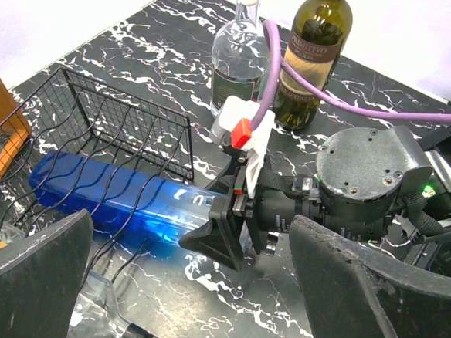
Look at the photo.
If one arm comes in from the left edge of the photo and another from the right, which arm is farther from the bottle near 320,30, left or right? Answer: left
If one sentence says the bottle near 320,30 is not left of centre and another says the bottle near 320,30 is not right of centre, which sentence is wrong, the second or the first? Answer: the second
